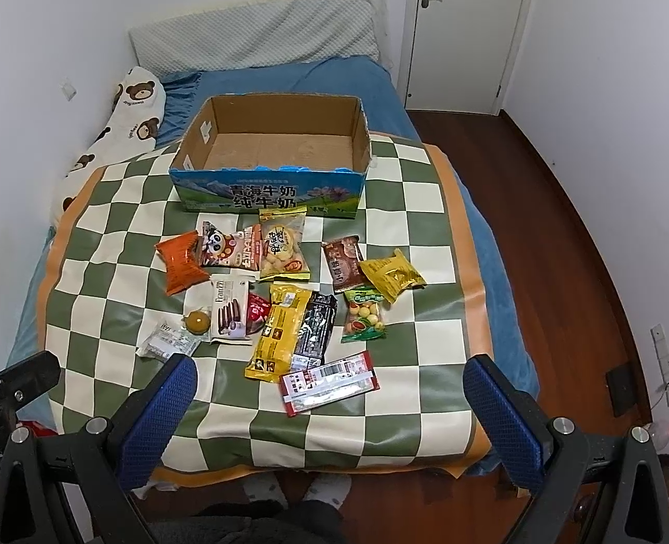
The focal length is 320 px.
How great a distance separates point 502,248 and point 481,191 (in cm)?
38.8

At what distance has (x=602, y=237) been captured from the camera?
1325mm

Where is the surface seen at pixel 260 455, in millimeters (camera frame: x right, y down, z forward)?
(-105, 265, 402)

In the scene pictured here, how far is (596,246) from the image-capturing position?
4.551 feet

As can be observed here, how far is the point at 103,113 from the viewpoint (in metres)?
1.145

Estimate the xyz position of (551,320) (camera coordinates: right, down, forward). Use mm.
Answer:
(1006, 233, 1233)

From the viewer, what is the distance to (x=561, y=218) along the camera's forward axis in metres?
1.557

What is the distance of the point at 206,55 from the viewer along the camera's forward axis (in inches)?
56.64

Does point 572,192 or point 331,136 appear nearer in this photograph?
point 331,136

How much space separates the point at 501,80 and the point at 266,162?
2.148m

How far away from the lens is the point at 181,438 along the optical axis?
0.387 meters

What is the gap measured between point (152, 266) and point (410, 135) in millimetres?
1075

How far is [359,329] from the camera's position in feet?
1.565

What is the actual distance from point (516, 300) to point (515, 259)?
0.230 metres

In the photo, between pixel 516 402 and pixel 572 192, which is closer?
pixel 516 402

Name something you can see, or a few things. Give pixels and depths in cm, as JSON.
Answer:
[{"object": "yellow bag", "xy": [392, 276], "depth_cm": 49.3}, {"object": "brown packet", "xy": [343, 263], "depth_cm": 52.8}, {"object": "open cardboard box", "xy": [281, 172], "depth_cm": 46.7}, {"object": "bed", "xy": [332, 73], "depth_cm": 144.4}]

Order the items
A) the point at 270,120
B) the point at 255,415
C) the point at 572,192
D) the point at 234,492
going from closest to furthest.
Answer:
the point at 255,415 < the point at 270,120 < the point at 234,492 < the point at 572,192

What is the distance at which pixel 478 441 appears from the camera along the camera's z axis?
0.386 metres
